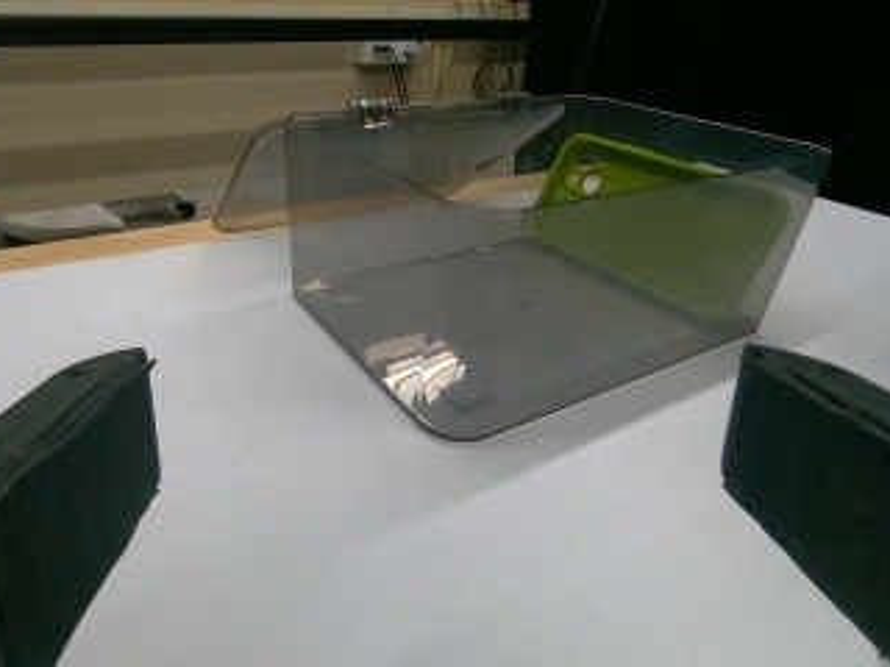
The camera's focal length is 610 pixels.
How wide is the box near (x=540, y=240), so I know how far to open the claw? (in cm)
That'd be about 25.4 cm.
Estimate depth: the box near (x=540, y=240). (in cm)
Maybe 20.6 cm.
